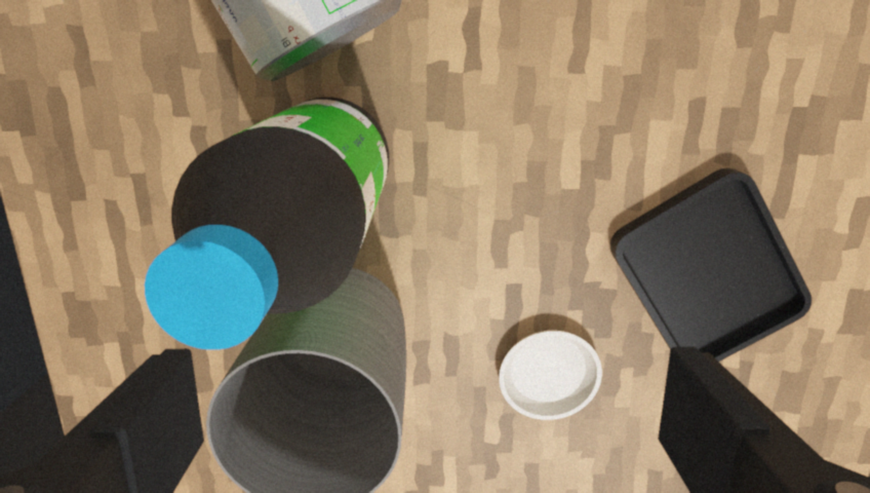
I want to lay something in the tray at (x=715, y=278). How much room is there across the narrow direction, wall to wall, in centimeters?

7.4 cm

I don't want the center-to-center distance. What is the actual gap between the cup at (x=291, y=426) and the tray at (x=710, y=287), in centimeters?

12.5 cm

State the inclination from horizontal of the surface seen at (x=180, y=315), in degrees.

0°

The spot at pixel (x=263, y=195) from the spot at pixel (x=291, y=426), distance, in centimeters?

18.6 cm

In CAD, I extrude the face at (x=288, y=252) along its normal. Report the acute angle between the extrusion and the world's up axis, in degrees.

62°

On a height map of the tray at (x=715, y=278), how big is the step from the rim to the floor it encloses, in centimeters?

0.8 cm

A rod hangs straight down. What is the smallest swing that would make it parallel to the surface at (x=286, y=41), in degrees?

74°

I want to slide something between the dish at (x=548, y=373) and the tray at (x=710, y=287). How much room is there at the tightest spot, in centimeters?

3.8 cm

